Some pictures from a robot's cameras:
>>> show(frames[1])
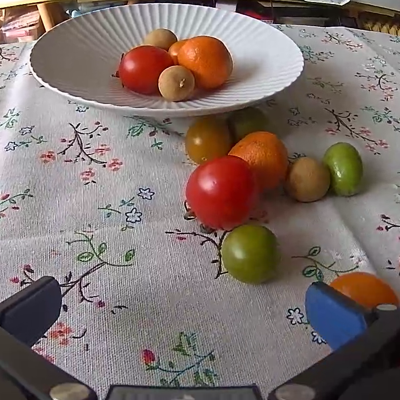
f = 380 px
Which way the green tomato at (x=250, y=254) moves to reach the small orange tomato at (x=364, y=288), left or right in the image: right.
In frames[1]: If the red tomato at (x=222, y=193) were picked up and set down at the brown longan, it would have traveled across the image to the right.
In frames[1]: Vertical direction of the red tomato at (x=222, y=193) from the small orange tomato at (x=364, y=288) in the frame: up
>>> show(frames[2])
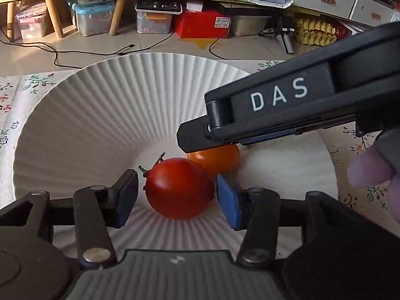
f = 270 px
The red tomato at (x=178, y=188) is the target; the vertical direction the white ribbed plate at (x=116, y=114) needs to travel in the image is down.
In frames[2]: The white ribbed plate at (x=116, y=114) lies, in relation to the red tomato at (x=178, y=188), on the left side of it in the image.
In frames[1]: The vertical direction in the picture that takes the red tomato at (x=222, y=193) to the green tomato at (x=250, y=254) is down.
